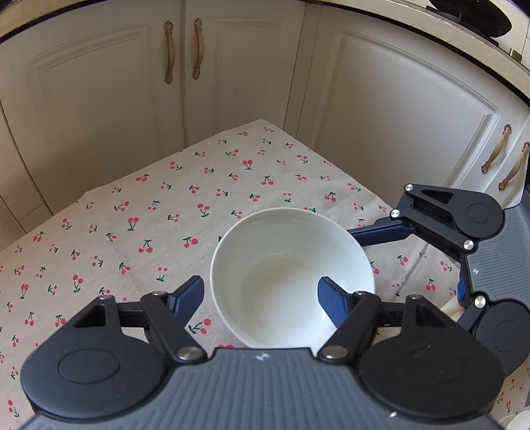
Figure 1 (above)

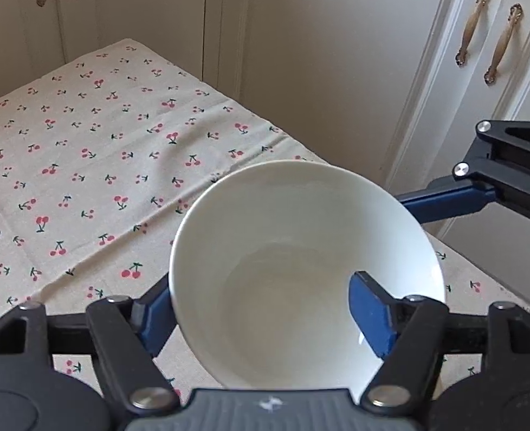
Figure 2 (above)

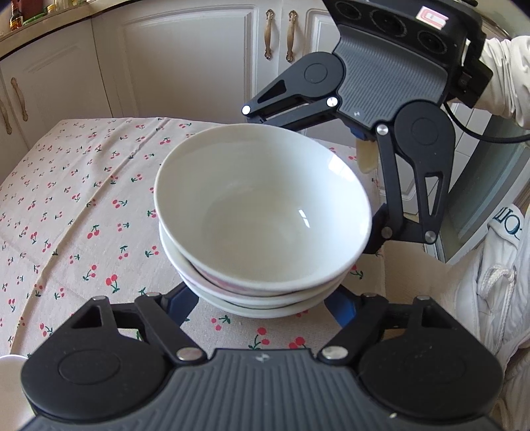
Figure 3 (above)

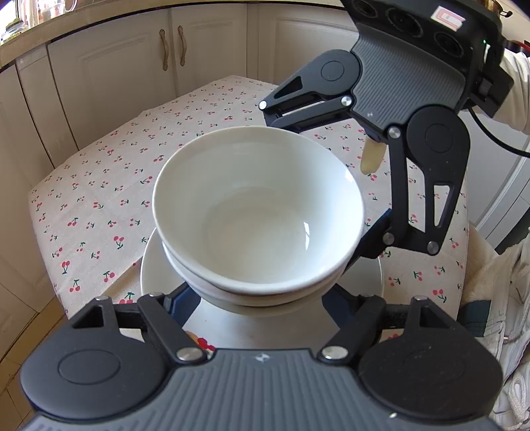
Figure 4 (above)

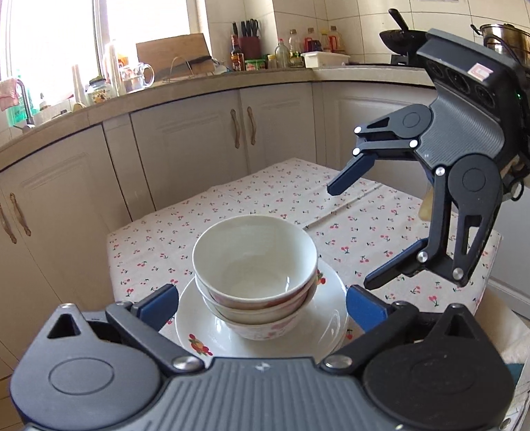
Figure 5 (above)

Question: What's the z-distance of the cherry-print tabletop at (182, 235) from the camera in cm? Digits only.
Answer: 46.9

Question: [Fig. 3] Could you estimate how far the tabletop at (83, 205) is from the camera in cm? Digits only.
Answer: 22.4

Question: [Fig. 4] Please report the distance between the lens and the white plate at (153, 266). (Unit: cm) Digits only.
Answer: 17.5

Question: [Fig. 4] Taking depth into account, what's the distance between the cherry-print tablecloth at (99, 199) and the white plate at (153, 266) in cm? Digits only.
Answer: 17.6

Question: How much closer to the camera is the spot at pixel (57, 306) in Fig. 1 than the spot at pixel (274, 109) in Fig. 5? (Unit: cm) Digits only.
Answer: 79.8

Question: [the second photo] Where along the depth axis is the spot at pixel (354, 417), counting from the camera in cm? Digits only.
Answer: 5.4

